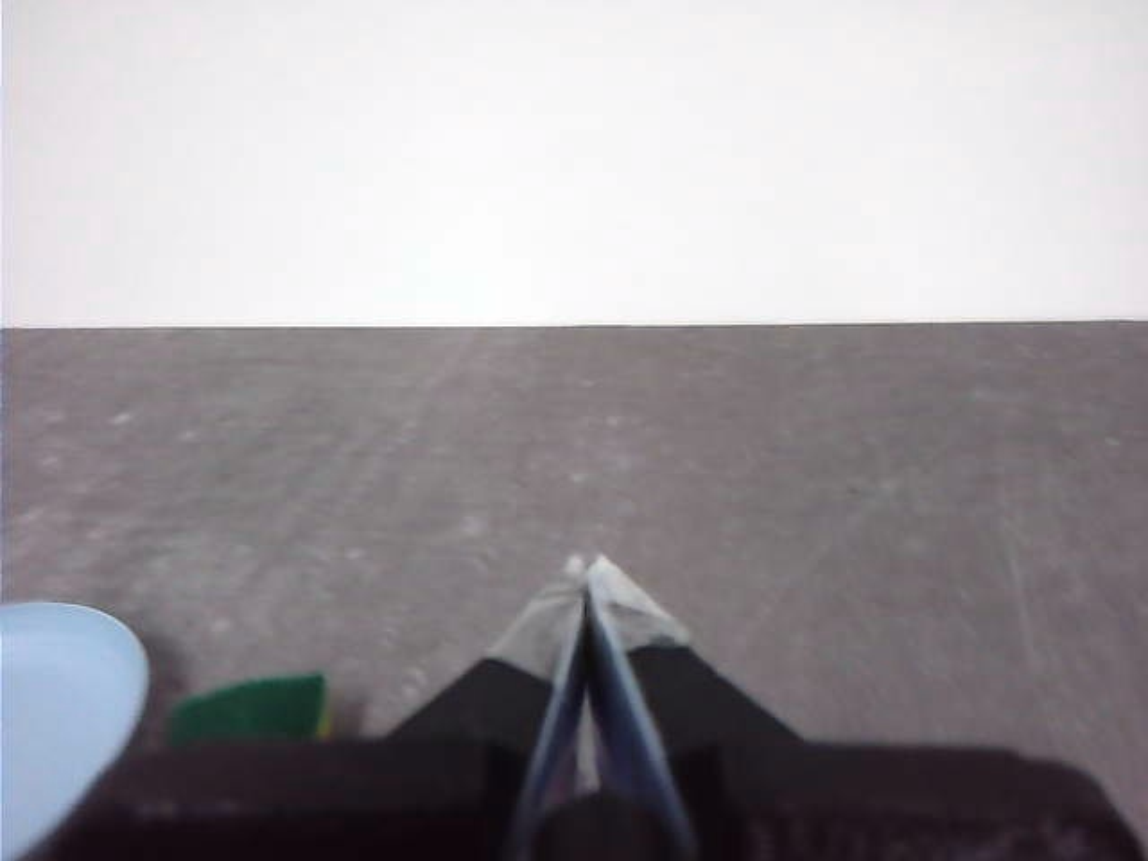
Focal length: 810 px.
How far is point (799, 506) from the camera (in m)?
0.52
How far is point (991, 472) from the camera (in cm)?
54.1
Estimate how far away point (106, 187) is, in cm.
79.8
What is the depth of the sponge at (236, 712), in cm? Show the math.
Physical size ~ 6.9 cm
Edge pixels: (169, 719), (326, 704)
Size in pixels = sqrt((326 - 169)**2 + (719 - 704)**2) = 158 px
Depth = focal length * physical size / size in pixels = 810 * 6.9 / 158 = 35.4 cm
